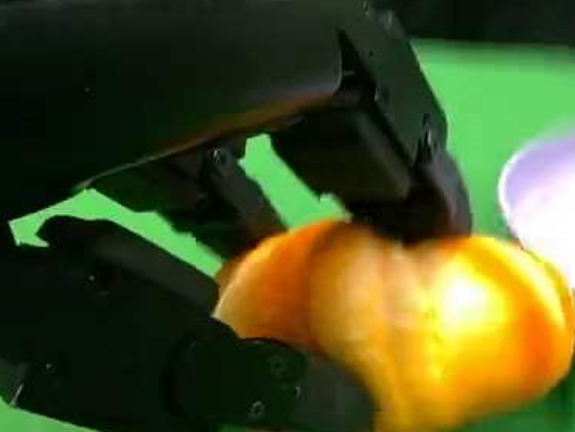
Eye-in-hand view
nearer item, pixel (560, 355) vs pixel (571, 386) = Pixel (560, 355)
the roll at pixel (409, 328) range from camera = 13 cm
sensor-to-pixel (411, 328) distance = 13 cm
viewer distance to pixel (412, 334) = 13 cm
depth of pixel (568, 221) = 26 cm
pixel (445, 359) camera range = 13 cm
